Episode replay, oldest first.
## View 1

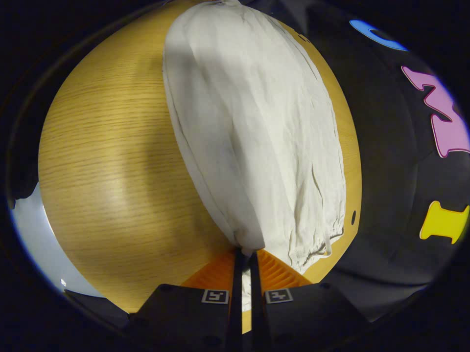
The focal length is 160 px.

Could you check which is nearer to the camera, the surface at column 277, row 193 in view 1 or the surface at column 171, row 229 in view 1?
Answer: surface at column 171, row 229 in view 1
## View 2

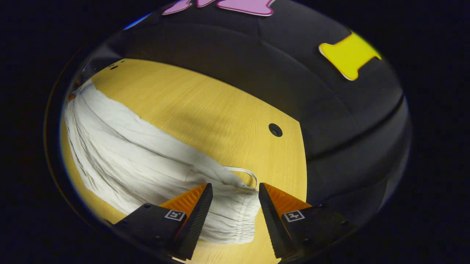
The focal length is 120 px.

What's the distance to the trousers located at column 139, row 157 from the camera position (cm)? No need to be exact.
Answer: 15
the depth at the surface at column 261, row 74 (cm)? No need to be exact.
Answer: 33
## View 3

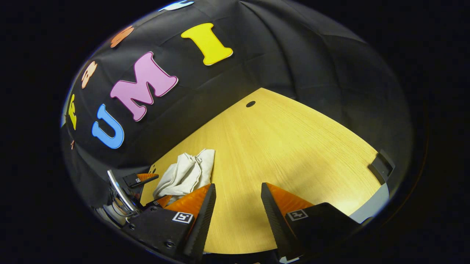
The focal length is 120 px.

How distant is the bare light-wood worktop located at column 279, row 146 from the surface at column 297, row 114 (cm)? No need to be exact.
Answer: 15
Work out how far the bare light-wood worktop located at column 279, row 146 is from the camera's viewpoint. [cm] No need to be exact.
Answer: 31
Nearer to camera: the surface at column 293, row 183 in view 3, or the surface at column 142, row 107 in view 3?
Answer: surface at column 293, row 183 in view 3
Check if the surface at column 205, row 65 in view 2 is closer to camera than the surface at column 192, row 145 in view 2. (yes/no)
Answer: No
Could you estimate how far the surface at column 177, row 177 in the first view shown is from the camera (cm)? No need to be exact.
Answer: 11
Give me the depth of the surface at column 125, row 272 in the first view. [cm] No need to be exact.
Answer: 8
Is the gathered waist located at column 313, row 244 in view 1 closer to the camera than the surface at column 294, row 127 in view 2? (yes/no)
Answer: Yes
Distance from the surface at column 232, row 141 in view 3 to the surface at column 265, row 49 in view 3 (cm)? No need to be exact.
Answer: 64
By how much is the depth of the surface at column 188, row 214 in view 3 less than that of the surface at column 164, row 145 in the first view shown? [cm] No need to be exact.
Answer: 4
